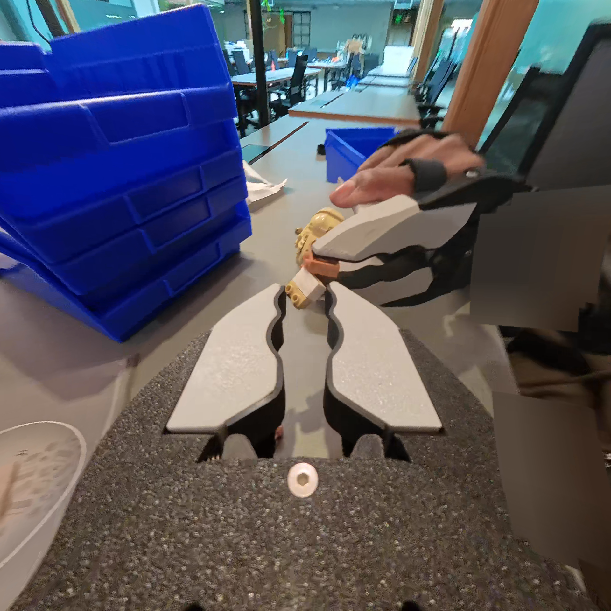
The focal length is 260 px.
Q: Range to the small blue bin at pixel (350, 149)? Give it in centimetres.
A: 57 cm
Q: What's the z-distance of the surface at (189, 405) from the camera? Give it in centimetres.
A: 7 cm
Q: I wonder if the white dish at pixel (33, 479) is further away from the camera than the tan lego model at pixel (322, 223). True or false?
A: false
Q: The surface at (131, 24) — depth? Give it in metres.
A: 0.24 m
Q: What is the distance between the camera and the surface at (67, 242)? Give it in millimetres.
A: 165 mm
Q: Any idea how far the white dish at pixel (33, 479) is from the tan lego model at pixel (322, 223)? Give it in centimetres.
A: 29 cm
